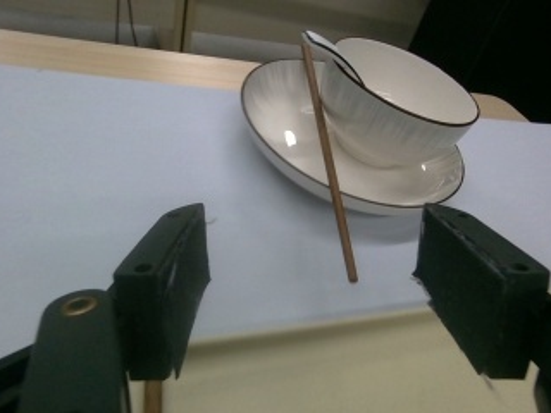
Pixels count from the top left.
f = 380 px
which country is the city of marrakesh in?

morocco

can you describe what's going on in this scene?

a white bowl with a dark rim rests on a matching plate on a pale tabletop, with a spoon in the bowl and a brown stick leaning over the plate's edge. the dark jaws of a gripper are open in the foreground, and part of another brown stick shows at the bottom left.

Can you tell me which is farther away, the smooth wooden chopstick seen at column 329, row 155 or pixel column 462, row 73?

pixel column 462, row 73

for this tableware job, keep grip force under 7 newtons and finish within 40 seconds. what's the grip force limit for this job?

under 7 newtons

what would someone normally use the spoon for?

scooping up soup or other food

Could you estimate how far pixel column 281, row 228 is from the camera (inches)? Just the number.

9.2

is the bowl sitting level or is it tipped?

the bowl is tipped at an angle.

